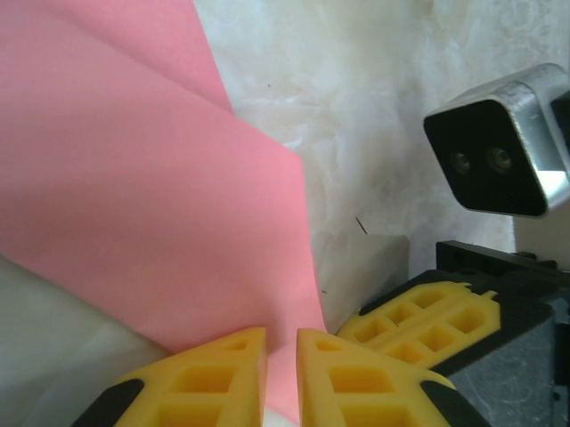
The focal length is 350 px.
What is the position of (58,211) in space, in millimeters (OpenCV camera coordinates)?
(-41, -1, 64)

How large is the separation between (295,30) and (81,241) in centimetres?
8.2

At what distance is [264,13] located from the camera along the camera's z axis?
3.75 inches

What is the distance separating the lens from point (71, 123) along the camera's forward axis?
0.06 metres

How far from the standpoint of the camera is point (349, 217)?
128mm

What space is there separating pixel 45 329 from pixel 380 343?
3.28 inches

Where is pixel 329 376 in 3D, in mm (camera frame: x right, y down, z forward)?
(10, 31, 66)

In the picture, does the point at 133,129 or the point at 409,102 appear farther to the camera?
the point at 409,102

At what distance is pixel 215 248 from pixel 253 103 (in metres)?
0.04

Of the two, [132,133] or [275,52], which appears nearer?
[132,133]

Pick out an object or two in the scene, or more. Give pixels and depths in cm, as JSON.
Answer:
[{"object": "paper", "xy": [134, 178], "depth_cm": 7.3}]

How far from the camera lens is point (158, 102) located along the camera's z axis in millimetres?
76

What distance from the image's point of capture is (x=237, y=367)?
6.9 centimetres

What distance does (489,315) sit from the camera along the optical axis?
9.0 centimetres

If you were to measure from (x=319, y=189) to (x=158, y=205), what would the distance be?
5.6 cm

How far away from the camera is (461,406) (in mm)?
56

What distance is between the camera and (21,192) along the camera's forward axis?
6.0cm

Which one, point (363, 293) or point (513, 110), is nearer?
point (513, 110)
